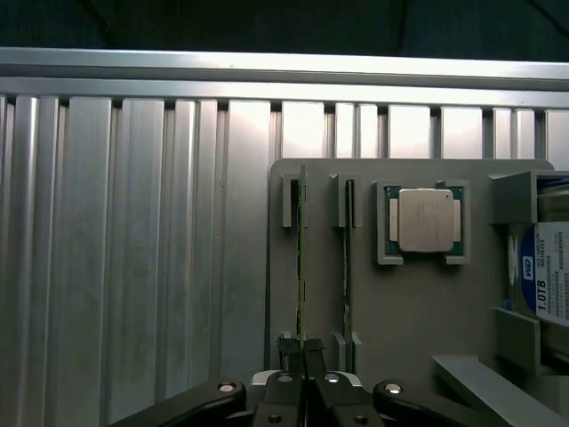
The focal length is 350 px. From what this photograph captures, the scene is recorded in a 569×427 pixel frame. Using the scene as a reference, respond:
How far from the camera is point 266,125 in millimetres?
259

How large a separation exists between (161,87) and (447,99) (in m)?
0.215

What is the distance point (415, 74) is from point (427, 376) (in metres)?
0.221

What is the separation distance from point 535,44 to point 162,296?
1486 millimetres

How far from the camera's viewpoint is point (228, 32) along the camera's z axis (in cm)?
115.0

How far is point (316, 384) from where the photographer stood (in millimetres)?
106

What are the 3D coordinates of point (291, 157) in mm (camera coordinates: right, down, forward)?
(5, -45, 259)

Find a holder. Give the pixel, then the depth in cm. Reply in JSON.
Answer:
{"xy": [409, 311], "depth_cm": 24.8}

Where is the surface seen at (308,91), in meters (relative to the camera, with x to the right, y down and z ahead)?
(0.018, -0.094, 0.261)

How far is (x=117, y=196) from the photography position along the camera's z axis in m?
0.257

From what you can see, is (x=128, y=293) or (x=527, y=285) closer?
(x=527, y=285)

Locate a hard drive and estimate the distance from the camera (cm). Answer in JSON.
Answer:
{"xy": [551, 277], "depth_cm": 20.5}

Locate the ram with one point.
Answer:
(301, 250)

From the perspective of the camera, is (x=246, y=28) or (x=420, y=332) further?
(x=246, y=28)

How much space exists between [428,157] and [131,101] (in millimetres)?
226

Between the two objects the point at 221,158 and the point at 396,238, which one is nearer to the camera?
the point at 396,238

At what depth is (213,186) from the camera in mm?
259

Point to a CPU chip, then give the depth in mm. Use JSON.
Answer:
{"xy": [426, 221], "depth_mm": 236}

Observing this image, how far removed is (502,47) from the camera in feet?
3.874

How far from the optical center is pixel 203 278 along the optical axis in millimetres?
255

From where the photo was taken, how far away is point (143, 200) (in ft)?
0.841
